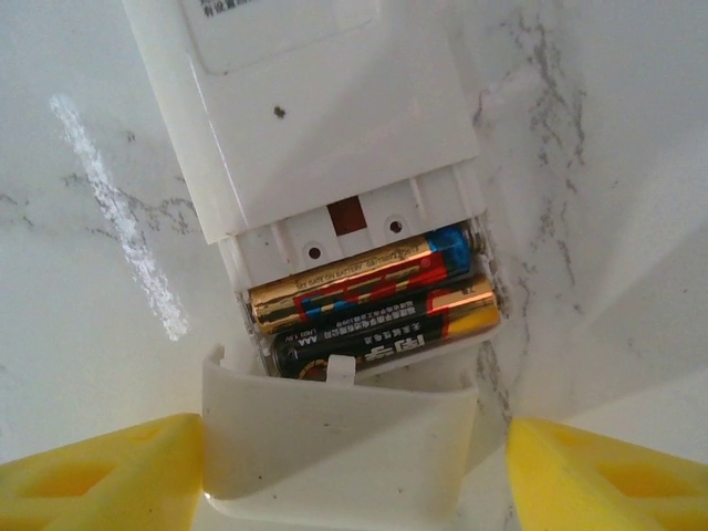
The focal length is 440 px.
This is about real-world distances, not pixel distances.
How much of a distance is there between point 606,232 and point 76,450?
0.361 feet

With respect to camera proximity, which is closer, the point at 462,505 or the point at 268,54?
the point at 268,54

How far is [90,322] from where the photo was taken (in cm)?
9.6

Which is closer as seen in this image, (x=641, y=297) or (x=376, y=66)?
(x=376, y=66)

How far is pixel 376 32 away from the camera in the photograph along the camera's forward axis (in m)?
0.07

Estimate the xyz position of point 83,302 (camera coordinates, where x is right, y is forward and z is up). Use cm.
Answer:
(-6.0, 9.6, -0.7)

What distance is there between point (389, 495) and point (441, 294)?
0.127 ft

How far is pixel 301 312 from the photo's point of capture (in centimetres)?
8.2

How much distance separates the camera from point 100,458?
0.232ft

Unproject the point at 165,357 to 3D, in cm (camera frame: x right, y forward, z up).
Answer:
(-4.2, 9.7, -2.0)

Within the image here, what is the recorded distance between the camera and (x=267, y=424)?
0.08m

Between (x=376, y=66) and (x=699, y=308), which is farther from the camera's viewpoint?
(x=699, y=308)

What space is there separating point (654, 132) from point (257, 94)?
3.20 inches

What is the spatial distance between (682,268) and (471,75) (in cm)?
6.1

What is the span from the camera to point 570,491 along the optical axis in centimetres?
6.7

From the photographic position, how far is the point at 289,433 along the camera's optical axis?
0.08m

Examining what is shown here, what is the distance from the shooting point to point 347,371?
8.2 cm

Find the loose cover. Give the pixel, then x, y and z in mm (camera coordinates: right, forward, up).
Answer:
(337, 443), at (-3, 79, -32)
